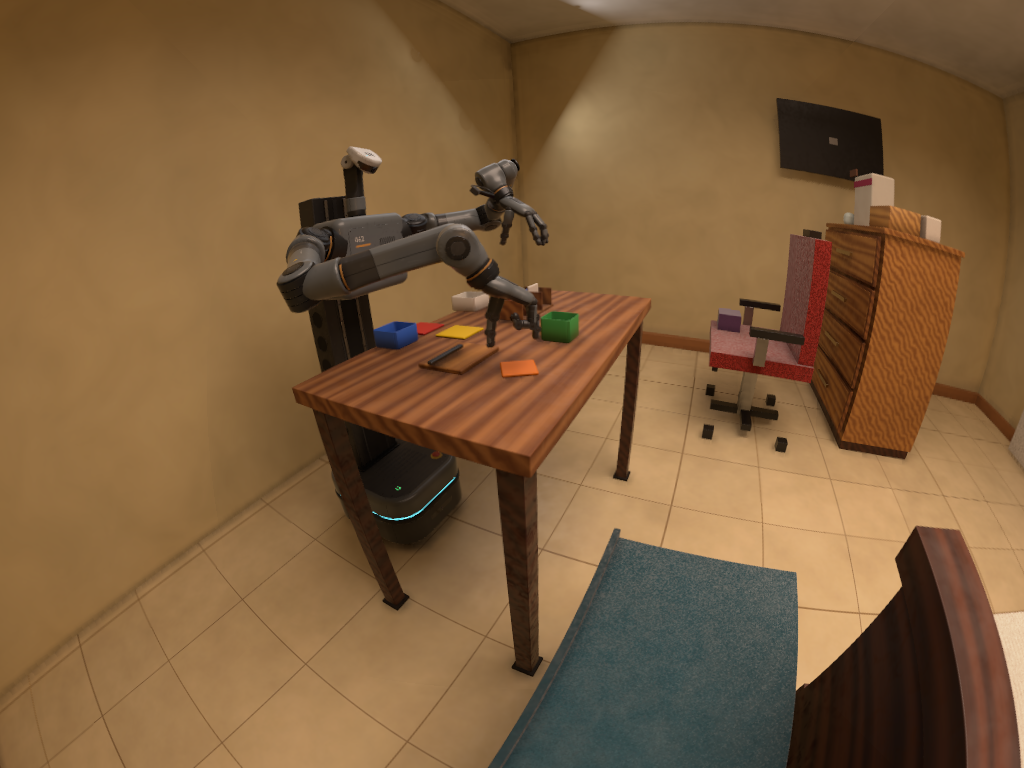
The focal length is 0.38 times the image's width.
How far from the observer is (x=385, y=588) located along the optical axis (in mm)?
1084

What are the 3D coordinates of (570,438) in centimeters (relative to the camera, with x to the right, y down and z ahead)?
(31.3, 29.1, 204.8)

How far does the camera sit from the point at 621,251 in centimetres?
324.1

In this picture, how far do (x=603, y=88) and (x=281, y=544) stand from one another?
3947 millimetres

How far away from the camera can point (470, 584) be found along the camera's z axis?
1.220 m

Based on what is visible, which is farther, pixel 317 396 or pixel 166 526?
pixel 166 526

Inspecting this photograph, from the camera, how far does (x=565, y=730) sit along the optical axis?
1.325 feet

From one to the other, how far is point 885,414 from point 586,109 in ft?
10.719

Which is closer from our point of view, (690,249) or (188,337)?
(188,337)

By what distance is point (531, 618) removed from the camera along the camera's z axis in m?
0.774

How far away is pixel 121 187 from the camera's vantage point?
78.0cm

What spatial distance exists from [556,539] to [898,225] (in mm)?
2293

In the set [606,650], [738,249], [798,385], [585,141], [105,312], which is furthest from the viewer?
[585,141]

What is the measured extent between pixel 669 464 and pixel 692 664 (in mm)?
1379

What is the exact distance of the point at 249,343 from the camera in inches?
58.63

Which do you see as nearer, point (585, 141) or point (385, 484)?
point (385, 484)

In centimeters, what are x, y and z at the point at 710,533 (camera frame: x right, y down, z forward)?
(78.9, 59.4, 132.7)

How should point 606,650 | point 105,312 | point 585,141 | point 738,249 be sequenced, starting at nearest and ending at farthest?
point 606,650, point 105,312, point 738,249, point 585,141

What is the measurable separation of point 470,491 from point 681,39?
148.77 inches

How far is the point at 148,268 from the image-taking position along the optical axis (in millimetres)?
986

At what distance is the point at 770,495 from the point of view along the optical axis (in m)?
1.459

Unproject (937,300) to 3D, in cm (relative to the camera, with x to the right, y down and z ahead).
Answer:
(219.0, -43.0, 109.1)

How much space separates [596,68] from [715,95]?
1.067 m
